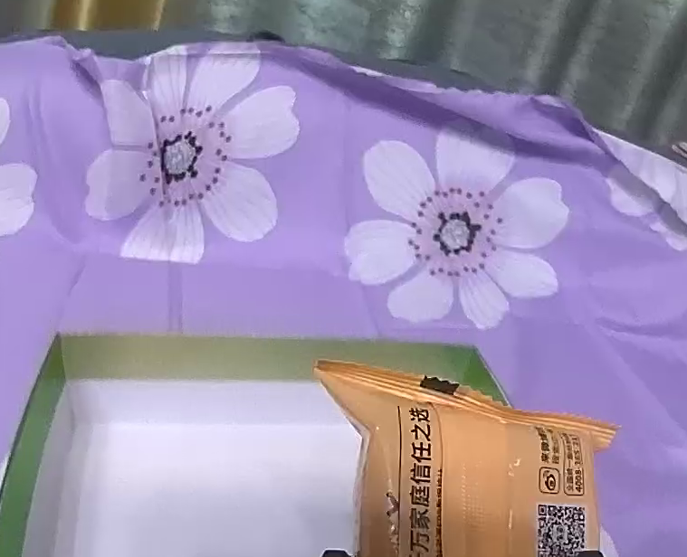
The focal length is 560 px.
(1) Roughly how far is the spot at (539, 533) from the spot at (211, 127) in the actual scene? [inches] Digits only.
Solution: 20.2
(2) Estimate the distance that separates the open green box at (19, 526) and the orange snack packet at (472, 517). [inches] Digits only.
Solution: 8.5
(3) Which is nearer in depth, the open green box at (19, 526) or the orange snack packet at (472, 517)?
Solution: orange snack packet
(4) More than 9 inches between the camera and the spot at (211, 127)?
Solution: Yep.
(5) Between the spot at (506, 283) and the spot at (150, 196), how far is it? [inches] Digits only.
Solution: 14.8
